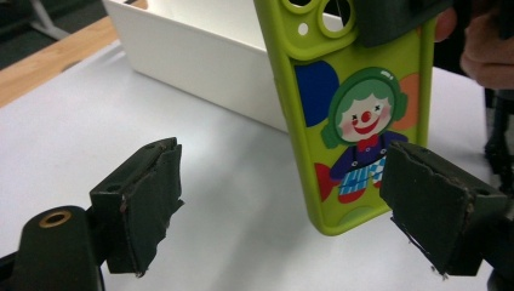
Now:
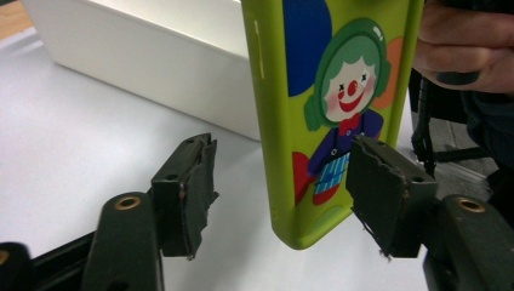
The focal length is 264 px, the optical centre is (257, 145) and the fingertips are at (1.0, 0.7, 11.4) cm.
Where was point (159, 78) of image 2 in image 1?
[219, 82]
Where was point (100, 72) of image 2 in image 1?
[169, 77]
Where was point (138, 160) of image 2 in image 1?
[190, 155]
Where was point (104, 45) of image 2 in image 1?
[174, 54]
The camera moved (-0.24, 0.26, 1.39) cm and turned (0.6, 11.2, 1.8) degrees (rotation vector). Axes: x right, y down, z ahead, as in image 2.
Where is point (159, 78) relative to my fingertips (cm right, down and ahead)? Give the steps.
In image 1: (219, 82)
Lens distortion: small
Corrected for the turn = (219, 82) rotated by (-0.6, -11.2, -1.8) degrees = (162, 84)
Disparity in y = 84 - 78 = 6 px, too small to triangulate
Depth: about 25.1 cm
Right of the camera = (x - centre x) * depth / focal length = (159 - 257) * 25.1 / 264 = -9.3 cm
Down from the camera = (y - centre y) * depth / focal length = (78 - 145) * 25.1 / 264 = -6.4 cm
From the fingertips = (right, down, depth) - fingertips = (-9.3, -6.4, 25.1) - (1.0, 0.7, 11.4) = (-10.3, -7.1, 13.7) cm
Between the fingers? no
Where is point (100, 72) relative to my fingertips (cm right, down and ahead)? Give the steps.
In image 1: (169, 77)
Lens distortion: small
Corrected for the turn = (169, 77) rotated by (-0.6, -11.2, -1.8) degrees = (105, 78)
Disparity in y = 78 - 72 = 6 px, too small to triangulate
Depth: about 27.2 cm
Right of the camera: about -16.3 cm
Down from the camera: about -7.7 cm
From the fingertips = (right, down, depth) - fingertips = (-16.3, -7.7, 27.2) - (1.0, 0.7, 11.4) = (-17.3, -8.4, 15.8) cm
Between the fingers? no
